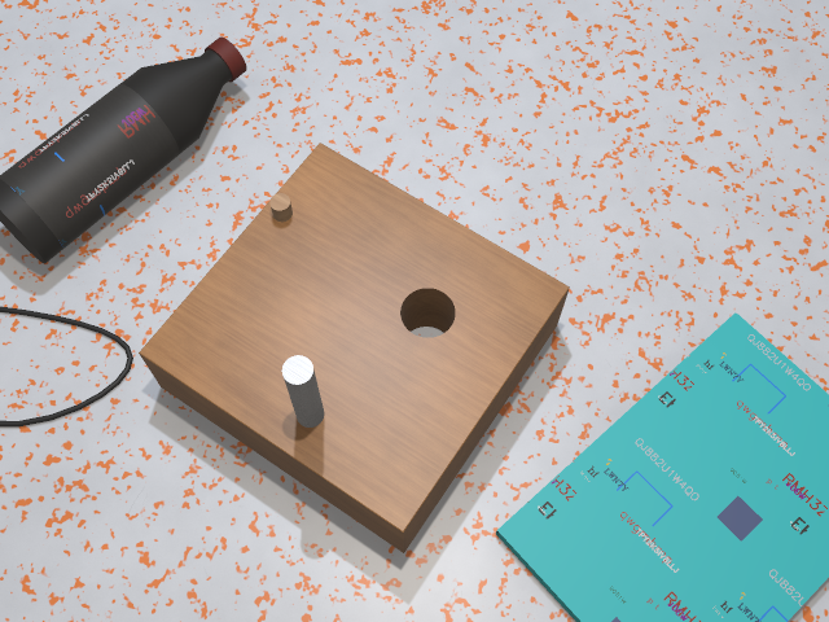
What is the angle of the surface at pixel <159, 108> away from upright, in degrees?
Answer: 57 degrees
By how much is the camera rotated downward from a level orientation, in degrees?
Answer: 65 degrees
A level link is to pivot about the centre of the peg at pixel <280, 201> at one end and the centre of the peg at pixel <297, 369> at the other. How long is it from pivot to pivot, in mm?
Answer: 138mm
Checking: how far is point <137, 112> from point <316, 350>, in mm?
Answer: 215mm
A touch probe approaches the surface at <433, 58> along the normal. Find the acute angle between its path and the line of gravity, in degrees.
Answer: 0 degrees
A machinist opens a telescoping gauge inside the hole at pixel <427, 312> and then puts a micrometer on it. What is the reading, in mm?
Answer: 34mm
